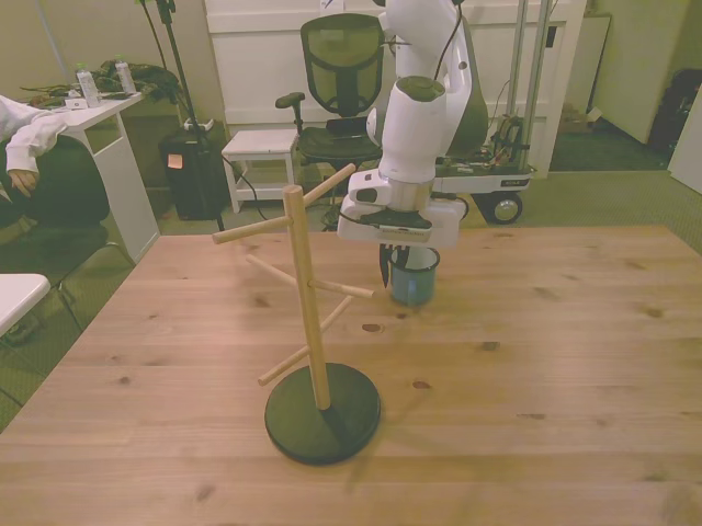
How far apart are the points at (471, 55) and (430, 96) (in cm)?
20.0
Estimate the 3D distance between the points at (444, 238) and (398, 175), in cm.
14.7
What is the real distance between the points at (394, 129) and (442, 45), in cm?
25.2
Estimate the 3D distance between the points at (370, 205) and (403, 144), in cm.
11.2
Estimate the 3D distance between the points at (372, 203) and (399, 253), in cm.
12.0
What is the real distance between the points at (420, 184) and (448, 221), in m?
0.093
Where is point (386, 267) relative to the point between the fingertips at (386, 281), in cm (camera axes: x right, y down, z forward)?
-0.3, -2.4, -3.1
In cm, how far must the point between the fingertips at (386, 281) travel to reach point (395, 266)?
4.4
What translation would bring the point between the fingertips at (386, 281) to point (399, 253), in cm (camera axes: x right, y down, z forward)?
1.8, -4.9, -4.9
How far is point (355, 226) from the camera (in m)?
0.701
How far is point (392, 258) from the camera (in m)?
0.743
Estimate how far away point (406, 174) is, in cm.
62.2
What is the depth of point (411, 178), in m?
0.623
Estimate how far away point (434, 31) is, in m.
0.722
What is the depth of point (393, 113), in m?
0.592
